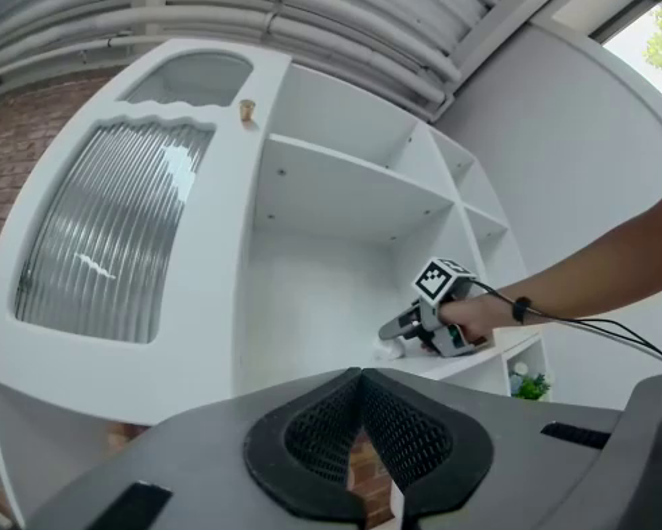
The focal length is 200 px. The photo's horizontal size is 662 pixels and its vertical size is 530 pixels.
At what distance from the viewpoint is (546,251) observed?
0.58 metres

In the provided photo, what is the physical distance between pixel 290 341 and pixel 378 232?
327 millimetres

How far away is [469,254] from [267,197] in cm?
39.9

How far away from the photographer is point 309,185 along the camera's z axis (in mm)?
338

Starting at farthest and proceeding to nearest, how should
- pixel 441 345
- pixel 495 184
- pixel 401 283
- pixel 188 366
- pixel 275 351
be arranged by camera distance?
pixel 495 184
pixel 401 283
pixel 275 351
pixel 441 345
pixel 188 366

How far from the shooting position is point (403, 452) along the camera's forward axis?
64 mm

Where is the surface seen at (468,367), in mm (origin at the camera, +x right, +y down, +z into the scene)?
(193, 148, 233)

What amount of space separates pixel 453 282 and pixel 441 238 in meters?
0.18

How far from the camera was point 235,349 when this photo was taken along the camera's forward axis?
14.6cm

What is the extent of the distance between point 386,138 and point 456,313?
550 millimetres

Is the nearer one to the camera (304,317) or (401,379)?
(401,379)

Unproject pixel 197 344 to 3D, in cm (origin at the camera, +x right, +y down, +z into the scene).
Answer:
(-9.7, 5.6, 13.1)

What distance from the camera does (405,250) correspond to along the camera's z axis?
0.53 m

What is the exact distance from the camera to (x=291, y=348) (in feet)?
1.28

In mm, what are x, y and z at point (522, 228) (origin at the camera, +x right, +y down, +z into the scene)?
(849, -171, 680)

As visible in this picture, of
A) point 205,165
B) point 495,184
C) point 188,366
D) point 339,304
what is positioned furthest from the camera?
point 495,184

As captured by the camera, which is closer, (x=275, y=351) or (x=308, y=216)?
(x=275, y=351)

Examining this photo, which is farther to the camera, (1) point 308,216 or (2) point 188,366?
(1) point 308,216

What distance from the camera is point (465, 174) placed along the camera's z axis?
0.64 meters

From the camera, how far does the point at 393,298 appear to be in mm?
521

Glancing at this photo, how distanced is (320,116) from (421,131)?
28.8 cm

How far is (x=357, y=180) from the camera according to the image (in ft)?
1.08

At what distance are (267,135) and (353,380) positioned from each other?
0.30 meters
